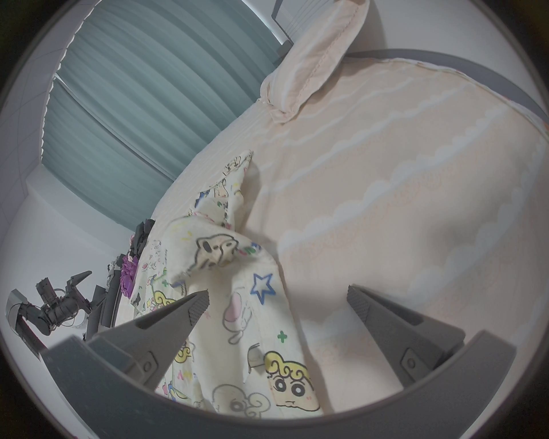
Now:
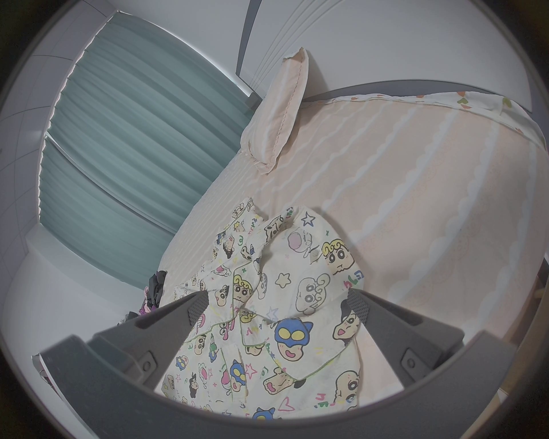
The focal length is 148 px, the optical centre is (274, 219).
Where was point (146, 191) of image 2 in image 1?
[150, 132]
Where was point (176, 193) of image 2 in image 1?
[181, 138]
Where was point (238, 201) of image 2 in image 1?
[236, 154]
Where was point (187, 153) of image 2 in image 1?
[200, 96]
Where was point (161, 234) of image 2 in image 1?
[160, 179]
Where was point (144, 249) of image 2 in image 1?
[142, 193]
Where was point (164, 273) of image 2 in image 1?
[152, 222]
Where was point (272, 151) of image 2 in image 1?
[297, 96]
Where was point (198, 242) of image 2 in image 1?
[185, 196]
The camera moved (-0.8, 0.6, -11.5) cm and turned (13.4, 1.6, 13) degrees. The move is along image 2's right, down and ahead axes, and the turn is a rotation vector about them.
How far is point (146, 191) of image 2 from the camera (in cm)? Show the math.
In image 1: (150, 132)
Lens distortion: too large to triangulate
Depth ≈ 129.1 cm
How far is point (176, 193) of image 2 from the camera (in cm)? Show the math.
In image 1: (181, 138)
Lens distortion: too large to triangulate
Depth ≈ 144.1 cm
